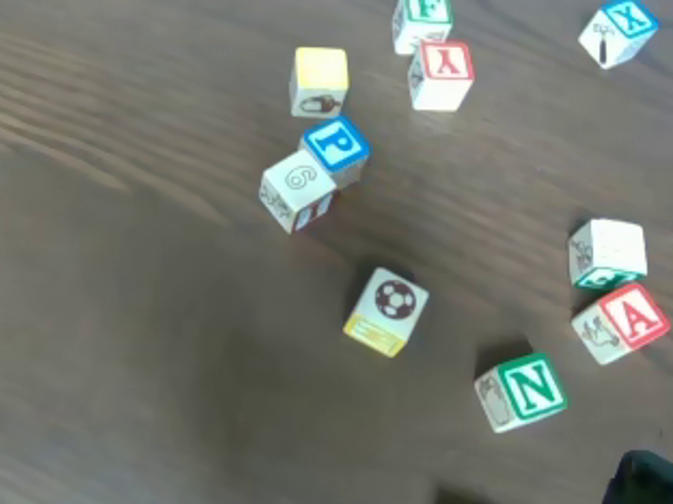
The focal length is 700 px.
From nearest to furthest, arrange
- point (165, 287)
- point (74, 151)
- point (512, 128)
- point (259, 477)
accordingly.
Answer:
point (259, 477) → point (165, 287) → point (74, 151) → point (512, 128)

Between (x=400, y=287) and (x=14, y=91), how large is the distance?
0.260m

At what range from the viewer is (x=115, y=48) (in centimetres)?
43.5

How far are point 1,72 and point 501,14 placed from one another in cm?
34.1

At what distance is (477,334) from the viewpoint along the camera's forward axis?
1.303 feet

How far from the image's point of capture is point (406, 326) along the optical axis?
14.08 inches

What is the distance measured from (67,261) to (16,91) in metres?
0.122

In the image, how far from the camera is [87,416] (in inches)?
13.25

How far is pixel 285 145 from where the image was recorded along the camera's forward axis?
0.427 meters

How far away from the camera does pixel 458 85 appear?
0.438 m

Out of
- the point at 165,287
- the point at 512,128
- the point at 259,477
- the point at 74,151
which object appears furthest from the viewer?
the point at 512,128

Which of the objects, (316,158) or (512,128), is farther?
(512,128)

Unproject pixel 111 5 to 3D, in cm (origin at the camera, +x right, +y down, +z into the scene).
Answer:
(-15.0, -16.4, 44.9)

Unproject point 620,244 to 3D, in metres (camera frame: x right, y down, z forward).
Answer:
(0.153, -0.004, 0.403)

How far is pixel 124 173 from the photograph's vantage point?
398 millimetres

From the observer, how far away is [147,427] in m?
0.340

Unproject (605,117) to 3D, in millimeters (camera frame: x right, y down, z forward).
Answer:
(175, -89, 483)

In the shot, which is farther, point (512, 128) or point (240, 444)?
point (512, 128)

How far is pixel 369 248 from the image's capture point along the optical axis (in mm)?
408

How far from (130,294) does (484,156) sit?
23.4cm

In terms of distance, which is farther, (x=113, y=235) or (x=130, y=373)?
(x=113, y=235)

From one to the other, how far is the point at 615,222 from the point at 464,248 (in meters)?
0.082
